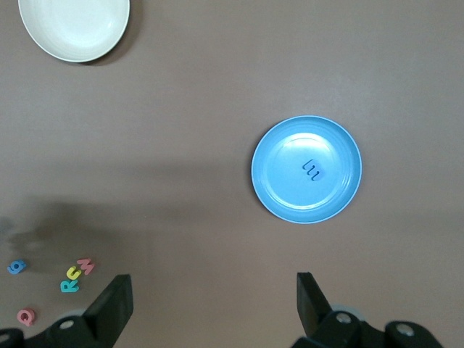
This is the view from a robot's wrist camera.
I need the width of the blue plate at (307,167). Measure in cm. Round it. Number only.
20
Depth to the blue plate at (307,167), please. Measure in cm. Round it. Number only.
52
